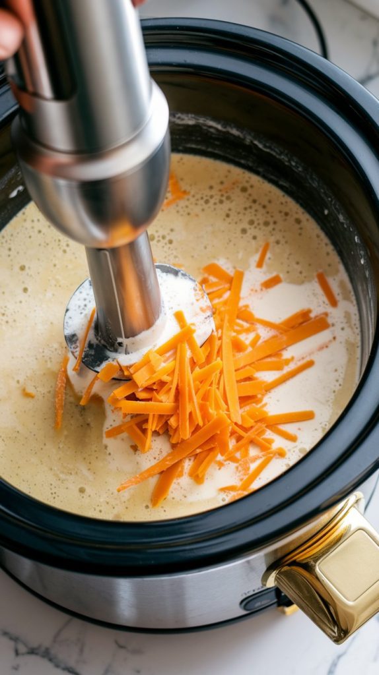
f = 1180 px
**Quick one: depth of the stainless steel blender shaft at pixel (125, 287) (cm)? Digits only.**
72.2

**I wonder if the spot at (131, 283) is further away from the camera than the orange cheese shred at pixel (61, 391).**
no

**Is the spot at (365, 405) more than 40 centimeters from where the picture was taken?**
yes

**Next, the distance between the orange cheese shred at pixel (61, 391) and the spot at (77, 326). Answer in cm. Digits only.**
4.9

**Could you estimate how far the spot at (77, 326) is from the camera (cm)? Digits only.**
82.4

